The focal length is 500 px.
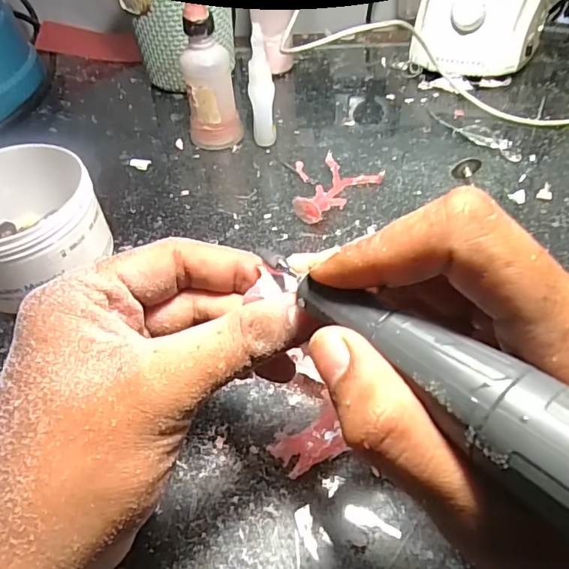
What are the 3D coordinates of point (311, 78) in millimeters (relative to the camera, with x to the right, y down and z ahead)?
(26, -199, 482)

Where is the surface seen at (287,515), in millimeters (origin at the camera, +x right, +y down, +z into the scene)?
(1, 101, 219)

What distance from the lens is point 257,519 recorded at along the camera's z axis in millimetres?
218

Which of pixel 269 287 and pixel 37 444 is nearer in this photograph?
pixel 37 444

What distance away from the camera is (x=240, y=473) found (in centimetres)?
23.2

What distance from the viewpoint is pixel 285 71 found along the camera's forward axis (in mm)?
486

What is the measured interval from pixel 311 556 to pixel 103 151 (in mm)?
347

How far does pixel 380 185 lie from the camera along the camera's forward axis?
0.368m

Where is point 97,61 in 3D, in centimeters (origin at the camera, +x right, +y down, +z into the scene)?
(-19.7, -23.6, 52.8)

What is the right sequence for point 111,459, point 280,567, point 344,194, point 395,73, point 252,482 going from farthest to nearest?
point 395,73 → point 344,194 → point 252,482 → point 280,567 → point 111,459

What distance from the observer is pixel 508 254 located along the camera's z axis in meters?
0.116

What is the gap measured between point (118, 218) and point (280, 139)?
148 millimetres

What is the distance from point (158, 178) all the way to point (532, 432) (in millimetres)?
342

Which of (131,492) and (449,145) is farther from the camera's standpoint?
(449,145)

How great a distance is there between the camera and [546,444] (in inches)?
4.00

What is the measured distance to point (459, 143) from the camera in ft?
1.304

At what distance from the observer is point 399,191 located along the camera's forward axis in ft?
1.196

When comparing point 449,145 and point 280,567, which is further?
point 449,145

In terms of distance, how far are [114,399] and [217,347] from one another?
0.113ft

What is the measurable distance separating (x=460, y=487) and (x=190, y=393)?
0.081m

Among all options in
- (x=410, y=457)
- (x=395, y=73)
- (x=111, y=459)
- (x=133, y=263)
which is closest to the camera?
(x=410, y=457)

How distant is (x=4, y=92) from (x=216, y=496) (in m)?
0.403

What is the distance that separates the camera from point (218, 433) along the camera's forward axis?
0.802 ft
